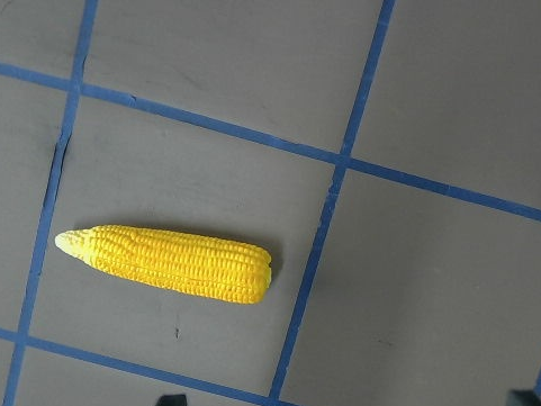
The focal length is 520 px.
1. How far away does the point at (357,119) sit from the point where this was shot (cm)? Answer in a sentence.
I'd say 45.0 centimeters.
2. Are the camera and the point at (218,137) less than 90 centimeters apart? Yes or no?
Yes
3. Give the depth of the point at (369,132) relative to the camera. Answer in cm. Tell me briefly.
Close to 45.0 centimeters.
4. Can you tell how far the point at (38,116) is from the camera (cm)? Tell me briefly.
46.6 centimeters from the camera.
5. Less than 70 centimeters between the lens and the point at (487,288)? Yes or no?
Yes
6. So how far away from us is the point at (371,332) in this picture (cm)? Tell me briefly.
About 47.4 centimeters from the camera.
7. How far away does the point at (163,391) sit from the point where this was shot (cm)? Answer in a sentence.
I'd say 49.3 centimeters.
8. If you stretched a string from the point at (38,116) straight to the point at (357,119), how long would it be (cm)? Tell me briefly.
~27.6 centimeters
